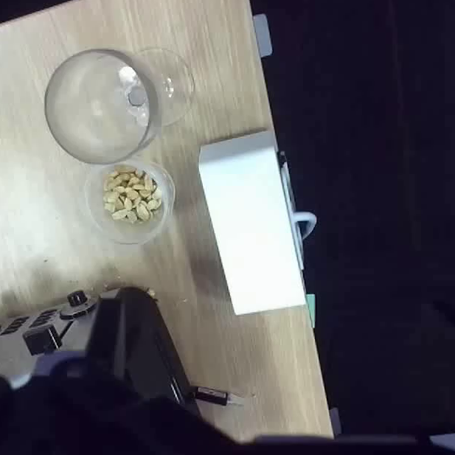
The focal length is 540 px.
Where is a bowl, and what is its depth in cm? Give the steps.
Location: (125, 233)
Edges: (83, 202), (174, 202)
Apparent size = 174 − 83 = 91 px
True size ≈ 10.7 cm
Distance from the camera = focal length × true size ÷ apparent size = 540 × 10.7 ÷ 91 = 63.5 cm
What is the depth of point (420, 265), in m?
1.479
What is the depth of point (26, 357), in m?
0.563
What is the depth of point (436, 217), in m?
1.423
